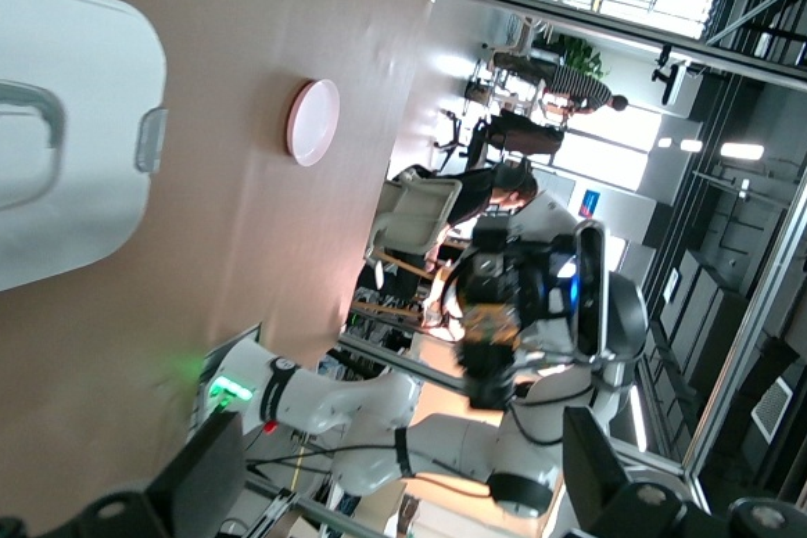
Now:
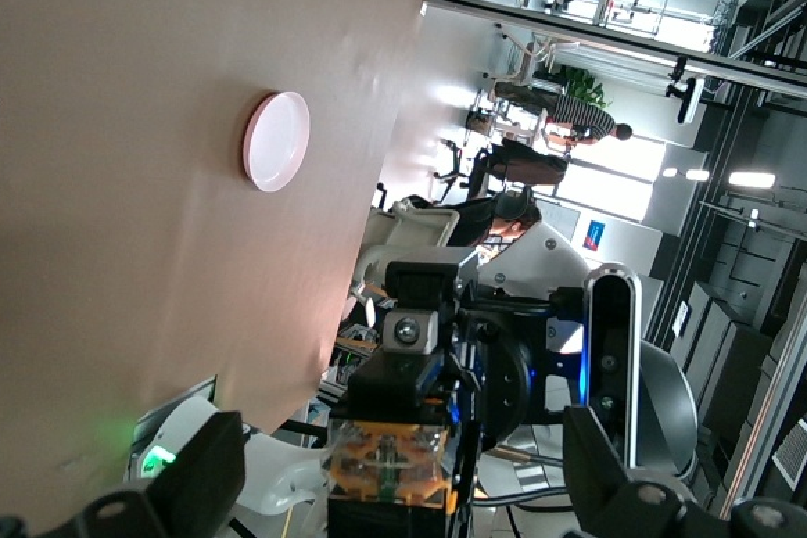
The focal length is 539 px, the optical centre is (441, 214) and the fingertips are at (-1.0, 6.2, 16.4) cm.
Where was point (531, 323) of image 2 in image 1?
[541, 258]
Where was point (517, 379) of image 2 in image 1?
[534, 291]
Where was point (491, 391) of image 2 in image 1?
[521, 299]
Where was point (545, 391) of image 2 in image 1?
[549, 300]
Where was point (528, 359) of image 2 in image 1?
[541, 279]
